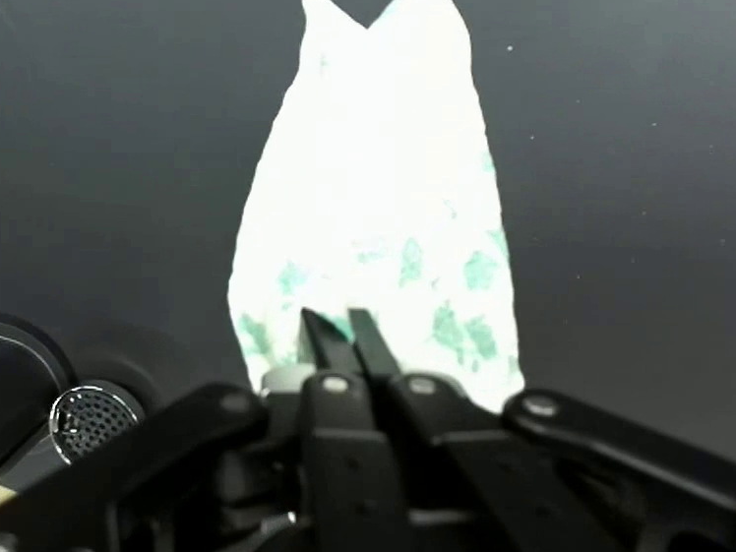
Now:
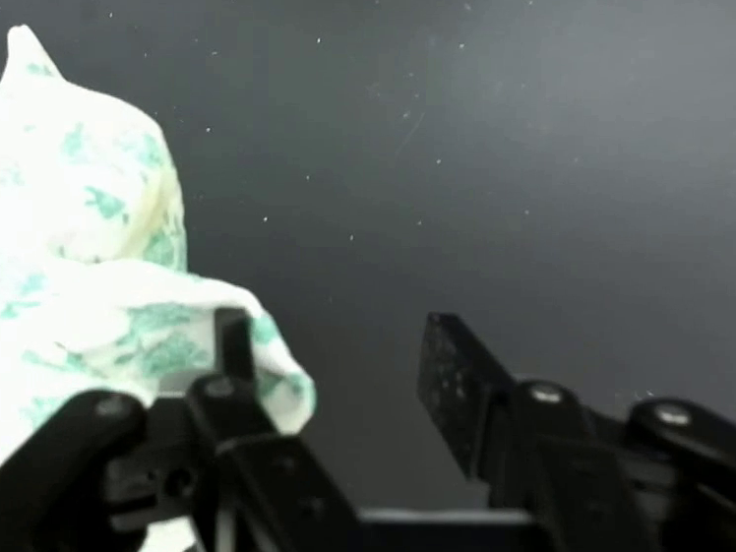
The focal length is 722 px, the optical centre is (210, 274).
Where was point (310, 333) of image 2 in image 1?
[556, 350]
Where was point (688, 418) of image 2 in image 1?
on the gripper
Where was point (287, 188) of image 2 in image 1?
[524, 251]
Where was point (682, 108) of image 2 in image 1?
out of view
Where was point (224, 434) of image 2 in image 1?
on the gripper
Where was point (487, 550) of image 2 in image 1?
on the gripper
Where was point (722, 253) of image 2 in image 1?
out of view
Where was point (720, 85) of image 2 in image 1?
out of view
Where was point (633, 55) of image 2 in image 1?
out of view
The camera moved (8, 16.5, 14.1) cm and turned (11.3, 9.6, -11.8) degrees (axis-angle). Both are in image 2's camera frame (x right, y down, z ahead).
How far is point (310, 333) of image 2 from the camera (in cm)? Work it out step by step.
Match in image 1: (556, 350)
Lens distortion: small
With the camera's turn undone = (556, 350) rotated by (-11.3, -9.6, 11.8) degrees = (394, 546)
Parallax in y = 546 − 333 = 213 px
Pixels from centre = 546 − 274 = 272 px
Depth = (focal length × move down − pixels from centre × move ahead) ÷ parallax = (722 × 16.5 − 272 × 14.1) ÷ 213 = (11913 − 3835.2) ÷ 213 = 8077.8 ÷ 213 = 37.9 cm
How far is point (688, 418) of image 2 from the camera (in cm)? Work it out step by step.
Match in image 1: it moves with the camera, so can't triangulate
Estimated depth ≈ 11.7 cm
